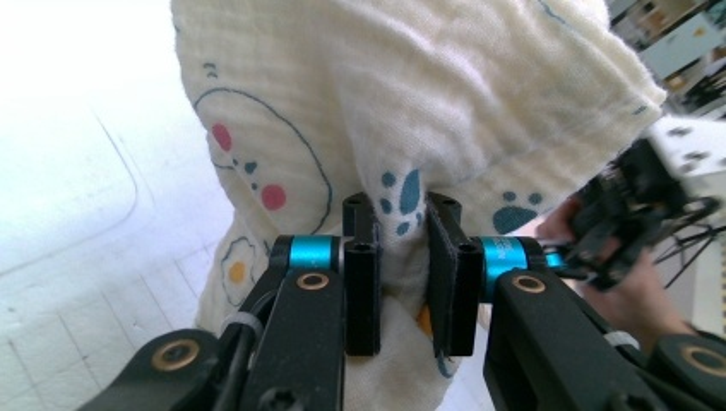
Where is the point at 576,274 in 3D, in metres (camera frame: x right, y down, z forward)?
(0.145, 0.047, 0.252)

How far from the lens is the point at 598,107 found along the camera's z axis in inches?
3.81

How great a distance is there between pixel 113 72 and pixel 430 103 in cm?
25.8

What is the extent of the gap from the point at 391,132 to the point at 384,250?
30 mm

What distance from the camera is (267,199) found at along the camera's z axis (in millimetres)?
114

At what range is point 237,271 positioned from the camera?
0.483 ft

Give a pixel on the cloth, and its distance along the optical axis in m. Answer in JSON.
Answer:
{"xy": [411, 103], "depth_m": 0.092}

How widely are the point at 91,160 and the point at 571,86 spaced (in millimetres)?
253

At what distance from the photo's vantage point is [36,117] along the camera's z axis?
0.218 meters

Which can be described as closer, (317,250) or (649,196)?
(317,250)

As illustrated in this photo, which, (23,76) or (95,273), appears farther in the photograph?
(23,76)

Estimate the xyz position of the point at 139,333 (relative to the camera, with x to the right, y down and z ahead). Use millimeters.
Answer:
(-121, 69, 199)

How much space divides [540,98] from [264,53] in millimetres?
75

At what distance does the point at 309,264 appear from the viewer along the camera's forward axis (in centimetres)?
8.1

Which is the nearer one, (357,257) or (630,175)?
(357,257)

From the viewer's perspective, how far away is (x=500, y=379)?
0.228 feet

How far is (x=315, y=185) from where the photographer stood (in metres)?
0.111

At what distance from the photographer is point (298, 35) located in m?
0.099
